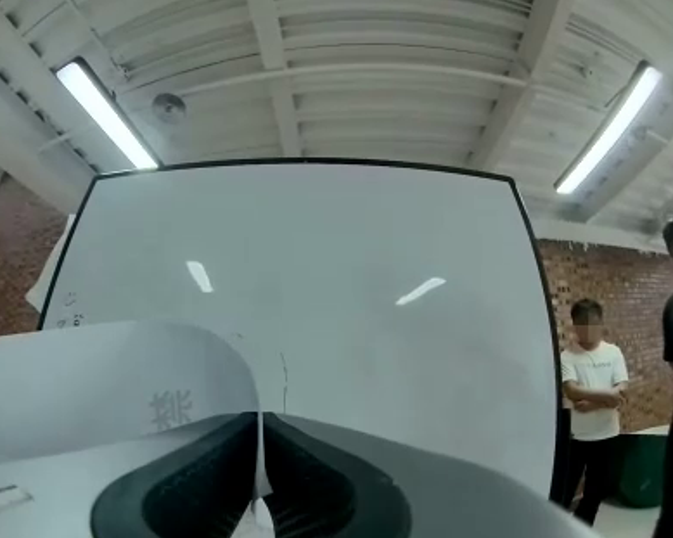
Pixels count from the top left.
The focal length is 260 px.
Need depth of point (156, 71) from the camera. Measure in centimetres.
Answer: Around 119.5 cm.
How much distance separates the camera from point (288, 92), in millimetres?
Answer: The camera is 1468 mm from point (288, 92).
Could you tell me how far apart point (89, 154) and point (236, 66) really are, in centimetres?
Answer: Roughly 166.2 cm.
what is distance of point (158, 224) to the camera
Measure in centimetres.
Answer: I'd say 49.4 cm.
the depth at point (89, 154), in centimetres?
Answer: 159.6 cm, roughly.
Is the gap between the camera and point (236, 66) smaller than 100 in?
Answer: yes
